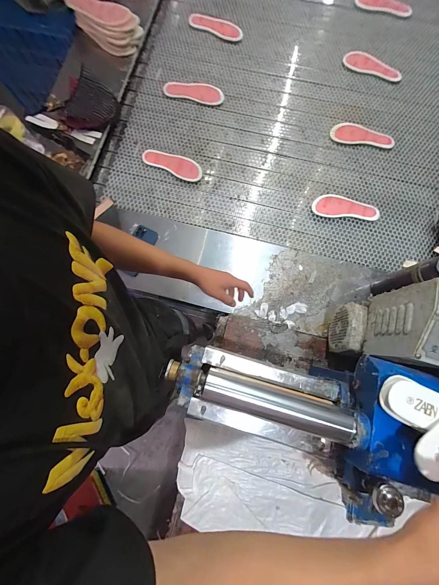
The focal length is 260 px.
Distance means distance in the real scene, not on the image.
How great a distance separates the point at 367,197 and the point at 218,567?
1.003 metres

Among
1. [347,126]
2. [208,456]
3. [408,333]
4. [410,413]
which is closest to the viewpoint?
[410,413]

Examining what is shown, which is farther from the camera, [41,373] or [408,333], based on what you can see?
[408,333]

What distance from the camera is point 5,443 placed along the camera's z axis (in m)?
0.183

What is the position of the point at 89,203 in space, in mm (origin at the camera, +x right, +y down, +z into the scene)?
(-212, -146, 425)

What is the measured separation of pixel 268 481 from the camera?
69.0 centimetres

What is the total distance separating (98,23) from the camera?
0.866 metres

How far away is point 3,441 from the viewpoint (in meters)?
0.182

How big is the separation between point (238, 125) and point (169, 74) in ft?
1.132

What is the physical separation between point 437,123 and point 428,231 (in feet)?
1.294

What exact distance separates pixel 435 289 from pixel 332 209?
52.0 cm

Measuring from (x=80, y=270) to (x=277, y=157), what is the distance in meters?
0.875

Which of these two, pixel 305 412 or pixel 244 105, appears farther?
pixel 244 105

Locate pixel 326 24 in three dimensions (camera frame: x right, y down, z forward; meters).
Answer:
(0.416, -1.038, 1.008)

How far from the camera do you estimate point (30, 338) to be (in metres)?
0.204

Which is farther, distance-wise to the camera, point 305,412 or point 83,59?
point 83,59

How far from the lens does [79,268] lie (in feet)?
0.908

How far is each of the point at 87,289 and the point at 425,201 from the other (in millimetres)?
1087

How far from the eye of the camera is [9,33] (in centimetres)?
103.8

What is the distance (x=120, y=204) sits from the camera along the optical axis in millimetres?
894

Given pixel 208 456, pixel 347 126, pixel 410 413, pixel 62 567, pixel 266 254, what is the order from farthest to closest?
1. pixel 347 126
2. pixel 266 254
3. pixel 208 456
4. pixel 410 413
5. pixel 62 567

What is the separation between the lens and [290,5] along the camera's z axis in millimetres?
1023

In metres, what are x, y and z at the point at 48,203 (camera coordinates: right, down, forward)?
(-0.175, -0.091, 0.265)
